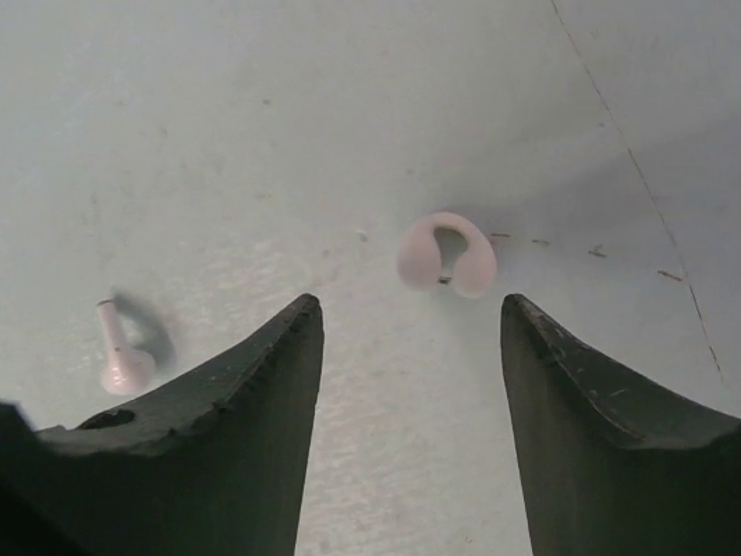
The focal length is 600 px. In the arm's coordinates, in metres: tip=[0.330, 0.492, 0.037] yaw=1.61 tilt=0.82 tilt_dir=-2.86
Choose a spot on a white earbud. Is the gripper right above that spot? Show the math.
White earbud: pixel (421, 264)
Going straight down, the gripper lands at: (432, 286)
Error right in the image ≈ -0.004 m
Error up in the image ≈ 0.006 m
Image right, in the arm's axes = (cos(yaw), sin(yaw)) = (cos(1.61), sin(1.61)) = (-0.039, 0.999)
Image up, in the arm's axes = (-sin(yaw), cos(yaw)) = (-0.999, -0.039)
Move = error right × image right + error up × image up = -0.004 × (-0.039, 0.999) + 0.006 × (-0.999, -0.039) = (-0.006, -0.004) m
New position = tip + move = (0.330, 0.492) + (-0.006, -0.004) = (0.324, 0.488) m
Length of the move = √((-0.006)² + (-0.004)²) = 0.007 m
Lined up (within 0.02 m)? 0.007 < 0.02, so yes
